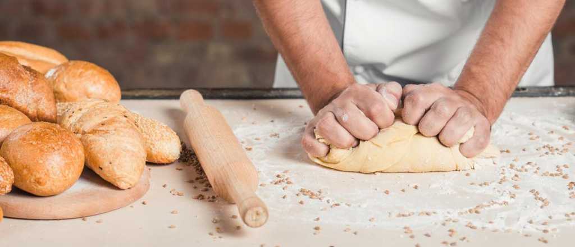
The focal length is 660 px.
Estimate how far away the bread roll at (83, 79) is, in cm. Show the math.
Edge pixels: (48, 80), (117, 81)
Actual size ≈ 14.0 cm
Apparent size = √((117 - 48)² + (81 - 80)²) = 69 px
Depth = focal length · actual size / apparent size = 660 · 14.0 / 69 = 133.9 cm
